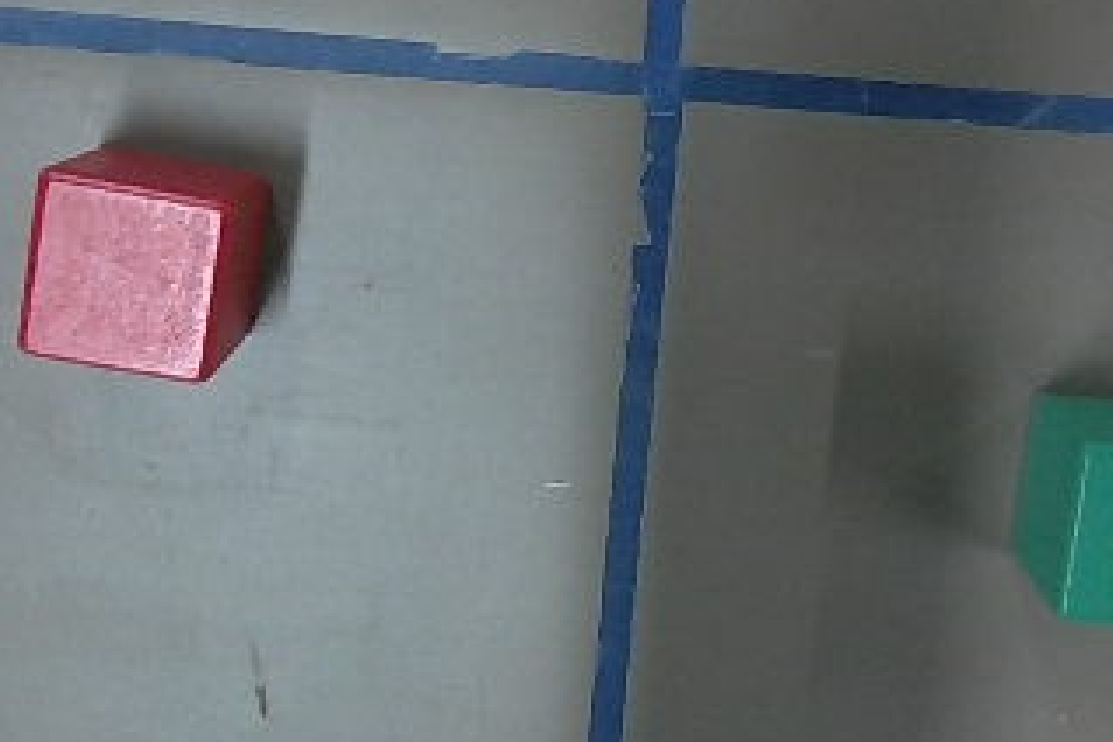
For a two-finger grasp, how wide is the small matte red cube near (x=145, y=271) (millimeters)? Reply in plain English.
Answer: The small matte red cube near (x=145, y=271) is roughly 63 mm across.
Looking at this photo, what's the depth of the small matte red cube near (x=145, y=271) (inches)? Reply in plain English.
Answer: The z-distance from the camera to the small matte red cube near (x=145, y=271) is 16.0 in.
